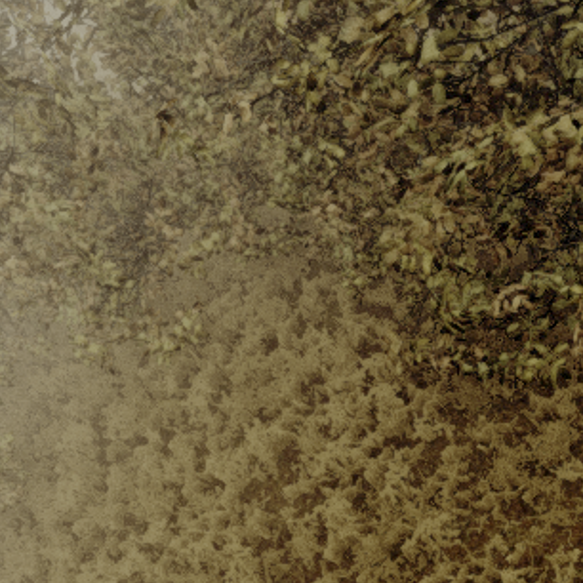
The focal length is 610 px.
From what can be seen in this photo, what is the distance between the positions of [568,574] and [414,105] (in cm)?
439

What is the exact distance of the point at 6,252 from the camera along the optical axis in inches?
292

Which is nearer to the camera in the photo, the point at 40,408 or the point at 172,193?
the point at 172,193

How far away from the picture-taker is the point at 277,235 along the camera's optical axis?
9.06 m

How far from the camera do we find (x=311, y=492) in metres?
7.43

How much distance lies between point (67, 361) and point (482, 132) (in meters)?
9.42

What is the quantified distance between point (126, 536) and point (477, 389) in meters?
5.48

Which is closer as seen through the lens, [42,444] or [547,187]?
[547,187]

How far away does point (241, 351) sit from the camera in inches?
357

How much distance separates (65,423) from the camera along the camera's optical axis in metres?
10.2

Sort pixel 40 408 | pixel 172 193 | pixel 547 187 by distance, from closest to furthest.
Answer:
1. pixel 547 187
2. pixel 172 193
3. pixel 40 408

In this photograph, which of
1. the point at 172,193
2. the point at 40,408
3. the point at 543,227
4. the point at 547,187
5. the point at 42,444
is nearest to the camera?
the point at 547,187

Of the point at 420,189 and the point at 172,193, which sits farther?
the point at 172,193

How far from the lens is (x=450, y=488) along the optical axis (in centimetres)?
664

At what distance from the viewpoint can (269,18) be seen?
20.3ft

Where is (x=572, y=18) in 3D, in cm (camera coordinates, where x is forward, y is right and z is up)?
(439, 185, 176)

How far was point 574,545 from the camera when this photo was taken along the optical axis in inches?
229

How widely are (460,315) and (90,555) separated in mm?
6880

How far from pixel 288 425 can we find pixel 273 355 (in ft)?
3.61

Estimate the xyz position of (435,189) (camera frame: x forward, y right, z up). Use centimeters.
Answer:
(467, 105, 71)

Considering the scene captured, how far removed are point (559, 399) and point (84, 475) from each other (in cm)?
693

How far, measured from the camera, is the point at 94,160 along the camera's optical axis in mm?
6653

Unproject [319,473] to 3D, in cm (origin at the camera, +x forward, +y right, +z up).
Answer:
(710, 33, -221)
